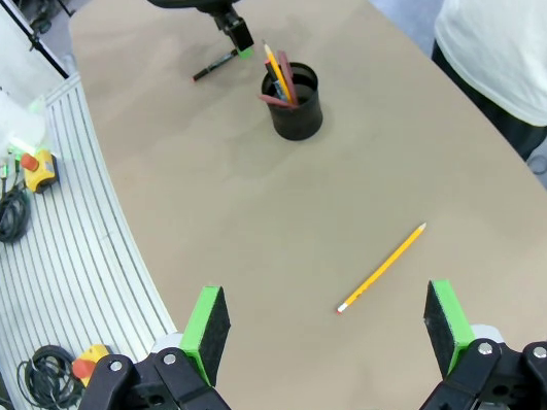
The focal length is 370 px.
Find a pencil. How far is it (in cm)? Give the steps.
Pixel: (382, 266)
Edge pixels: (337, 313), (425, 224)
Size in pixels = sqrt((425 - 337)^2 + (313 - 224)^2) = 125 px
Real size ≈ 18.1 cm
Depth = focal length * real size / size in pixels = 370 * 18.1 / 125 = 53.6 cm
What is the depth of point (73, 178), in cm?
76.4
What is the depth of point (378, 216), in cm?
54.5
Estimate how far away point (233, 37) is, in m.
0.57
